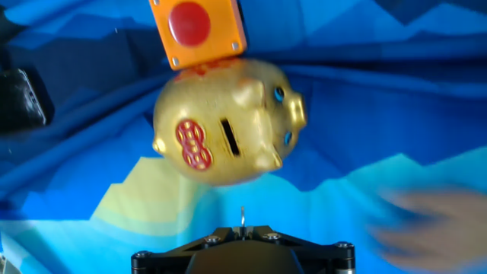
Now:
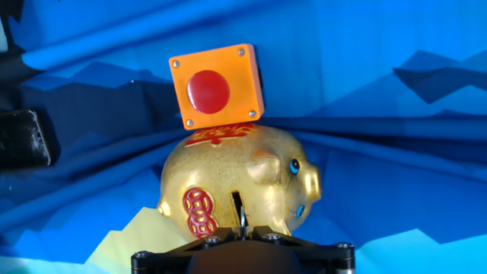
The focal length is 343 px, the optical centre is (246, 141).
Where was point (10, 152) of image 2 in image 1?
[4, 114]
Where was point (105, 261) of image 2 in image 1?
[110, 214]
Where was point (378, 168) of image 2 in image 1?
[361, 95]
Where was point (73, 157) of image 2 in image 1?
[66, 114]
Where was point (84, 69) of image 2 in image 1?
[67, 23]
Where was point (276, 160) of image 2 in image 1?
[260, 85]
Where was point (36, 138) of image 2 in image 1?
[29, 98]
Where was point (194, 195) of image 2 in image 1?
[186, 126]
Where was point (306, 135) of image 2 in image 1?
[289, 67]
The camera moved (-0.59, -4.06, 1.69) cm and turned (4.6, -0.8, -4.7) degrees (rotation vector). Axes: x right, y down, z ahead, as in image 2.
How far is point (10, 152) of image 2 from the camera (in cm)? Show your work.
In image 1: (4, 114)
Lens distortion: small
With the camera's turn undone = (4, 114) rotated by (-4.6, 0.8, 4.7) degrees = (14, 122)
Disparity in y = 122 - 152 = -30 px
Pixels from centre = 122 - 141 = -19 px
Depth = (focal length * move down - pixels from centre * move ahead) / disparity = (343 * (-4.06) - (-19) * 1.69) / (-30) = (-1392.58 - (-32.11)) / (-30) = -1360.47 / (-30) = 45.3 cm
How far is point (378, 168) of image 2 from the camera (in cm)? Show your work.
In image 1: (361, 95)
Lens distortion: small
With the camera's turn undone = (361, 95) rotated by (-4.6, 0.8, 4.7) degrees = (368, 132)
Disparity in y = 132 - 168 = -36 px
Pixels from centre = 132 - 141 = -9 px
Depth = (focal length * move down - pixels from centre * move ahead) / disparity = (343 * (-4.06) - (-9) * 1.69) / (-36) = (-1392.58 - (-15.21)) / (-36) = -1377.37 / (-36) = 38.3 cm
